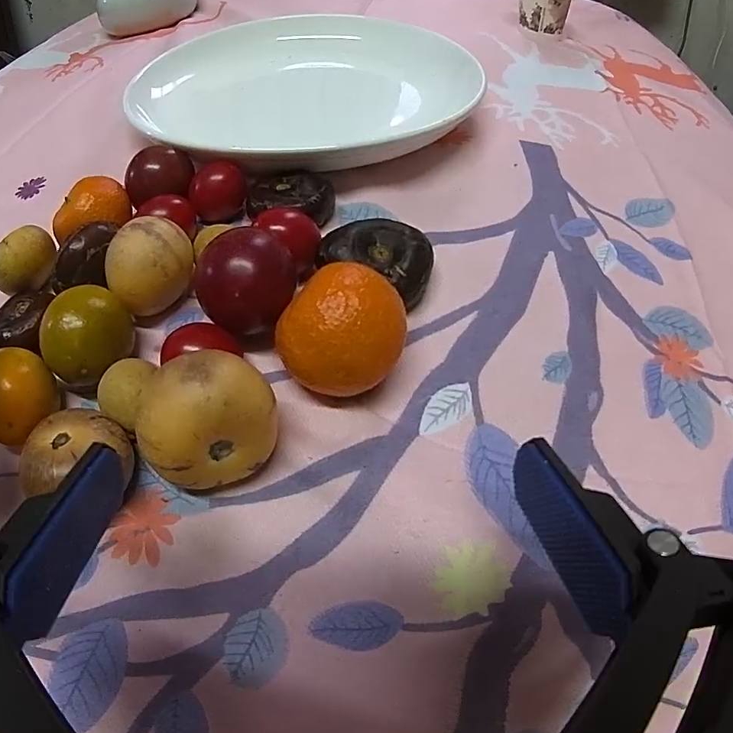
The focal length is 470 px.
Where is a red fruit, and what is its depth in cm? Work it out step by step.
Position in the image: (248, 272)
Edge pixels: (215, 322), (273, 236)
Apparent size = √((273 − 215)² + (322 − 236)²) = 104 px
Actual size ≈ 3.8 cm
Depth = focal length × actual size ÷ apparent size = 470 × 3.8 ÷ 104 = 17.2 cm
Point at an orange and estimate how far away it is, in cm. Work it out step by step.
Position in the image: (341, 334)
Edge pixels: (302, 385), (385, 279)
Apparent size = √((385 − 302)² + (385 − 279)²) = 135 px
Actual size ≈ 4.4 cm
Depth = focal length × actual size ÷ apparent size = 470 × 4.4 ÷ 135 = 15.3 cm
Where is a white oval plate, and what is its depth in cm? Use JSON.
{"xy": [316, 92], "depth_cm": 32.4}
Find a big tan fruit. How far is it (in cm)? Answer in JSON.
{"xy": [209, 424], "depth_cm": 12.8}
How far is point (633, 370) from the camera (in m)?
0.17
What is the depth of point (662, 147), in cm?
27.2
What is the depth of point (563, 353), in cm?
17.8
